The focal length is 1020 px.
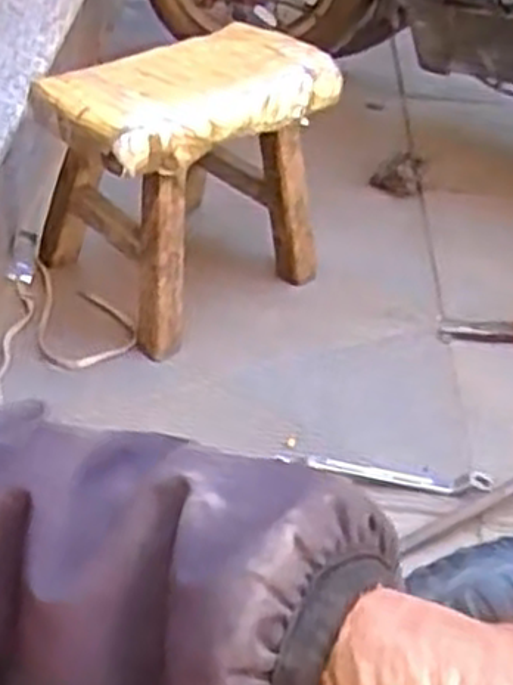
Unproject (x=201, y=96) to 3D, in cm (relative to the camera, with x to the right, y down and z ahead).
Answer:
(-5.3, -23.3, 95.7)

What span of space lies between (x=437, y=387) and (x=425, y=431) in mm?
64

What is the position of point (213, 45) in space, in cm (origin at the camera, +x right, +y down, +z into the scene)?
(-4.7, -31.8, 107.7)

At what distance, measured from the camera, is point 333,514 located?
254mm

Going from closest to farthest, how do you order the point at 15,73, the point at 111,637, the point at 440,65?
the point at 111,637
the point at 15,73
the point at 440,65

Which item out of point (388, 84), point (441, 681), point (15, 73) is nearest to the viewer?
point (441, 681)

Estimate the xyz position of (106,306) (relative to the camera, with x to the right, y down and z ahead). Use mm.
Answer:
(-166, -40, 1116)

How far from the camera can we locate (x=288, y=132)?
1.053 metres

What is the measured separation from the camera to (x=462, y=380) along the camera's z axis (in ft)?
3.527

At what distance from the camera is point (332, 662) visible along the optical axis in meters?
0.235

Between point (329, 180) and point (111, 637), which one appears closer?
point (111, 637)

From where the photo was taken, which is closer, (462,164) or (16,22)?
(16,22)

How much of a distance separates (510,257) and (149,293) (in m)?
0.501

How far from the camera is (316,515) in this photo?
252 mm

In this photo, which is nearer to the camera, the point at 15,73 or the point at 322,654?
the point at 322,654

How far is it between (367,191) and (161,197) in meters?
0.450

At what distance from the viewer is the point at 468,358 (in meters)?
1.100

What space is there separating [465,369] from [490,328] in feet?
0.216

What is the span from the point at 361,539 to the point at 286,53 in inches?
34.20

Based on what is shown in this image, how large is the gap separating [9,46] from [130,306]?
0.383 m

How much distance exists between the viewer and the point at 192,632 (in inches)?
9.30

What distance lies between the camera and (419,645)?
226 millimetres

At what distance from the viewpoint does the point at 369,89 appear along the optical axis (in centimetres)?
154.5
